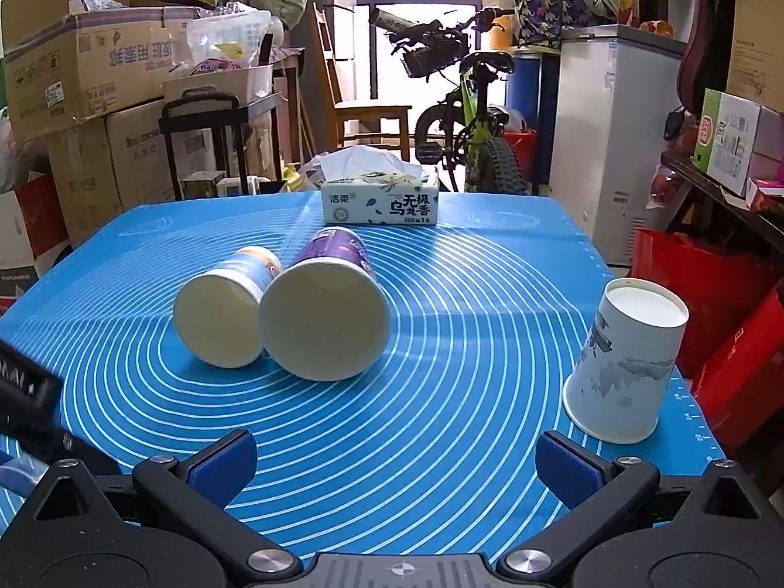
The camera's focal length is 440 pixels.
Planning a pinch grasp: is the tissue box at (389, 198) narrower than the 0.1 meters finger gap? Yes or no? Yes
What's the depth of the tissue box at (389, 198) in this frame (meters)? 0.466
